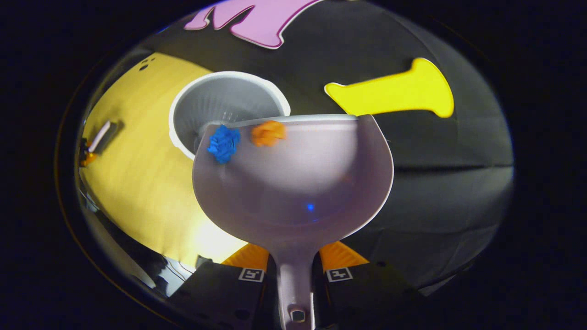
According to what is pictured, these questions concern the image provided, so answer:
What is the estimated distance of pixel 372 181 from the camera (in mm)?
144

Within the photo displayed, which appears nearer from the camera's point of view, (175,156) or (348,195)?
(348,195)

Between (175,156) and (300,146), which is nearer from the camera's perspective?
(300,146)

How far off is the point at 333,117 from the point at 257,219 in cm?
16.8

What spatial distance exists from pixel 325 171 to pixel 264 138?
3.34 inches

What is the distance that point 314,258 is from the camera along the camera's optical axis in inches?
3.56

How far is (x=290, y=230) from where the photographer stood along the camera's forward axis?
13.8 cm

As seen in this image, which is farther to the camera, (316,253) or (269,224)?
(269,224)

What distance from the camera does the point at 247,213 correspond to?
0.155 m

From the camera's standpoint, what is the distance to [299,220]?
0.151 meters

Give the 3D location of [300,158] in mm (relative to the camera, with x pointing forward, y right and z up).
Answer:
(174, 7, 14)

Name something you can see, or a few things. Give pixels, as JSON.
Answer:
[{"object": "garbage bin", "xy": [224, 107]}]

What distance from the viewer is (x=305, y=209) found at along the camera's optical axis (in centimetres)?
15.6

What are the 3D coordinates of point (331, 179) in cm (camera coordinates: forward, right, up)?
(16.6, 4.3, -1.4)

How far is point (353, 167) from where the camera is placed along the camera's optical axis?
6.52 inches

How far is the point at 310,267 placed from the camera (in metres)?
0.083

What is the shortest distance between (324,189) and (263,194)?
2.83 inches

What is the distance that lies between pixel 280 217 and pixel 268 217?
13 mm
